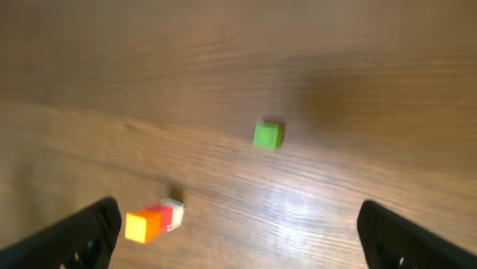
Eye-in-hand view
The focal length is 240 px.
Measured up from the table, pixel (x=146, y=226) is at 8.4 centimeters.
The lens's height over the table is 31.5 centimeters.
